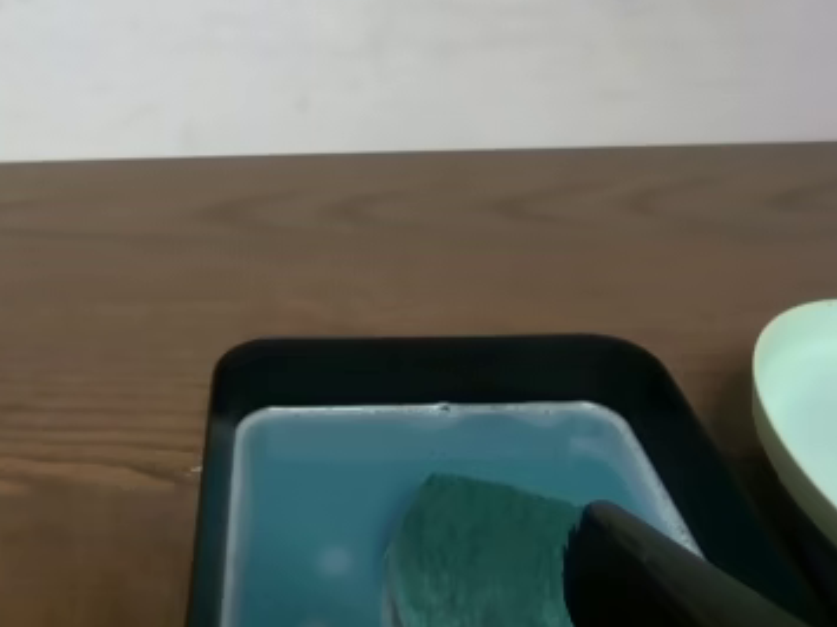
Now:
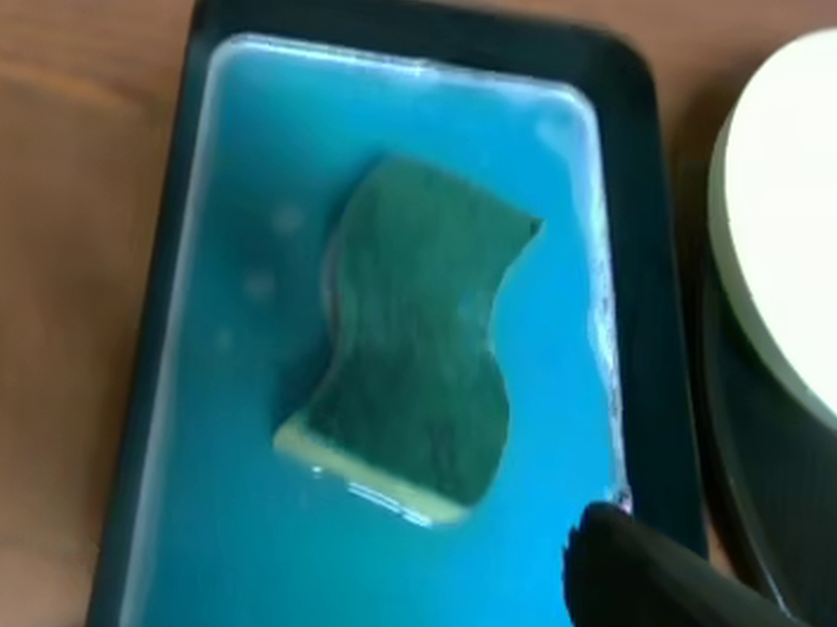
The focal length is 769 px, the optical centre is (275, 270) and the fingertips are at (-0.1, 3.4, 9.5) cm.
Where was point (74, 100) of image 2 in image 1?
[107, 486]
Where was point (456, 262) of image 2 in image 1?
[522, 566]
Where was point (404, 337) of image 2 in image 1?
out of view
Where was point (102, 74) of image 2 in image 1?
[134, 460]
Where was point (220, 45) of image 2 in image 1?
[243, 421]
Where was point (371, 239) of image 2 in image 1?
[425, 561]
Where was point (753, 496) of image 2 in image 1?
out of view
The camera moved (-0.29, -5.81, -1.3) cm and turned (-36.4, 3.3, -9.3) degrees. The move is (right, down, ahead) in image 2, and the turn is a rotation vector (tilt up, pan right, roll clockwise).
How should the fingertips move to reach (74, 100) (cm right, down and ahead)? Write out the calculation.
Match in image 1: (107, 486)
Lens distortion: small
Without the rotation = (107, 486) rotated by (36.4, -3.3, 9.3) degrees = (58, -56)
Shift in y = -56 - 100 = -156 px
Pixels from centre = -56 - 270 = -326 px
Depth = (focal length * move down - pixels from centre * move ahead) / shift = (769 * (-5.81) - (-326) * (-1.3)) / (-156) = (-4467.89 - 423.8) / (-156) = -4891.69 / (-156) = 31.4 cm
Right of the camera = (x - centre x) * depth / focal length = (74 - 275) * 31.4 / 769 = -8.2 cm
Down from the camera = (y - centre y) * depth / focal length = (100 - 270) * 31.4 / 769 = -6.9 cm
From the fingertips = (right, down, depth) - fingertips = (-8.2, -6.9, 31.4) - (-0.1, 3.4, 9.5) = (-8.1, -10.3, 21.9) cm
If I closed now, would that point be between the fingertips? no
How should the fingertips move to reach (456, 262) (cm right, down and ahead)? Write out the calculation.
Match in image 1: (522, 566)
Lens distortion: small
Without the rotation = (522, 566) rotated by (36.4, -3.3, 9.3) degrees = (454, 91)
Shift in y = 91 - 262 = -171 px
Pixels from centre = 91 - 270 = -179 px
Depth = (focal length * move down - pixels from centre * move ahead) / shift = (769 * (-5.81) - (-179) * (-1.3)) / (-171) = (-4467.89 - 232.7) / (-171) = -4700.59 / (-171) = 27.5 cm
Right of the camera = (x - centre x) * depth / focal length = (456 - 275) * 27.5 / 769 = 6.5 cm
Down from the camera = (y - centre y) * depth / focal length = (262 - 270) * 27.5 / 769 = -0.3 cm
From the fingertips = (right, down, depth) - fingertips = (6.5, -0.3, 27.5) - (-0.1, 3.4, 9.5) = (6.6, -3.7, 18.0) cm
If I closed now, would that point be between the fingertips? no
